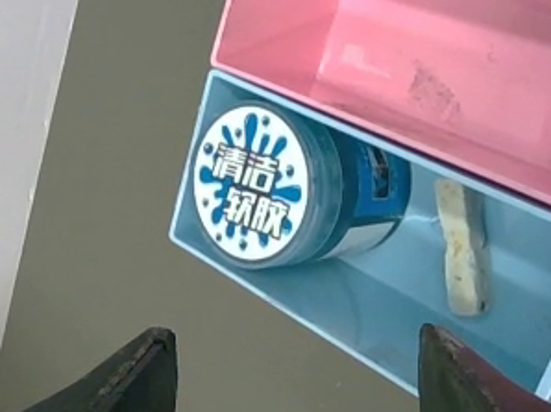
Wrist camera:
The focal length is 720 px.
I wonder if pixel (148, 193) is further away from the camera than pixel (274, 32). Yes
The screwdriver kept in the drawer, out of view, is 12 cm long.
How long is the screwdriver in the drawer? 12 cm.
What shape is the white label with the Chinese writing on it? It's round.
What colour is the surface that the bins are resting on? The surface is a greyish brown.
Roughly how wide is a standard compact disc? A standard compact disc is about 12 centimetres across.
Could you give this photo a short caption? A labelled jar and a pale, worn stick lie in a blue bin beside a pink one.
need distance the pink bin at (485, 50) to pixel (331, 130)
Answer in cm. My estimate is 7.6 centimetres.
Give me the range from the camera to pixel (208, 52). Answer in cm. Roughly 39.3 centimetres.
